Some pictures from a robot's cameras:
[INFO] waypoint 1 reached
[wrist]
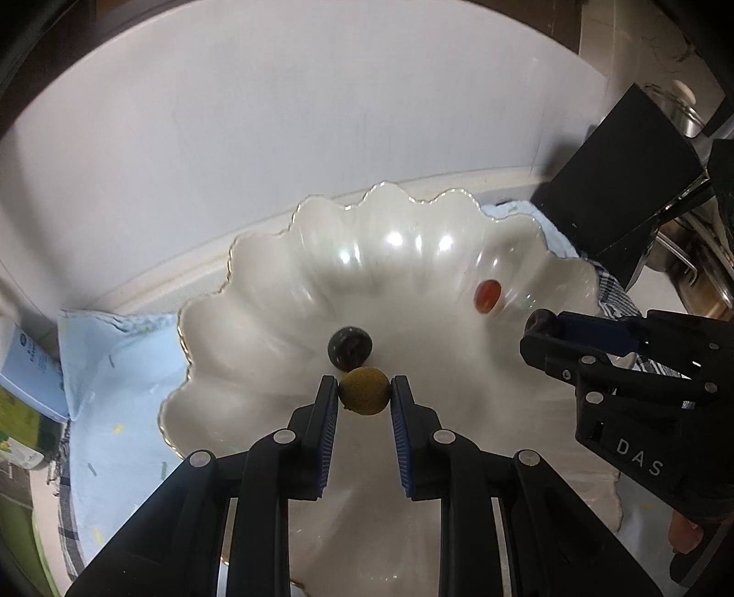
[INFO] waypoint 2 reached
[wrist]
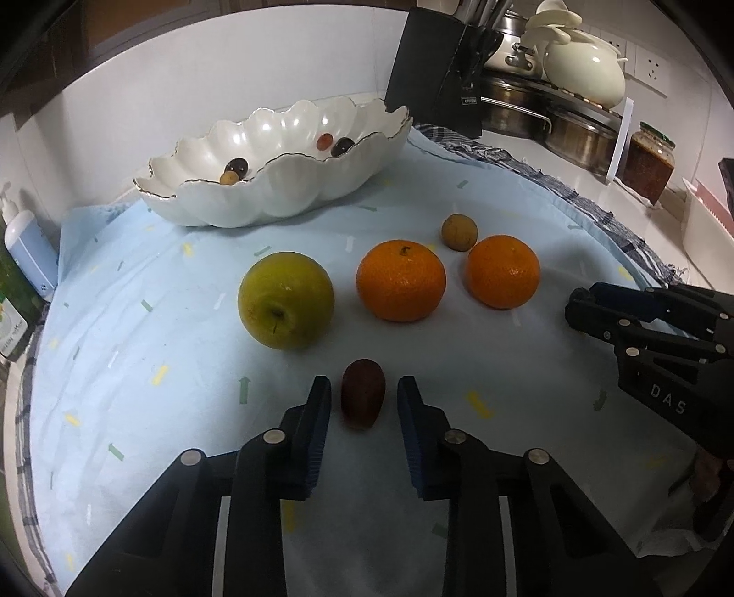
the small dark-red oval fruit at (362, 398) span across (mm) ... 19
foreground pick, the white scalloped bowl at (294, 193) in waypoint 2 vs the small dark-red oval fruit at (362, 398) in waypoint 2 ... small dark-red oval fruit
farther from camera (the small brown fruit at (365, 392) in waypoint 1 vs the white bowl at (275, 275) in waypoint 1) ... white bowl
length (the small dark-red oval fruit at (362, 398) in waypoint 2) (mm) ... 31
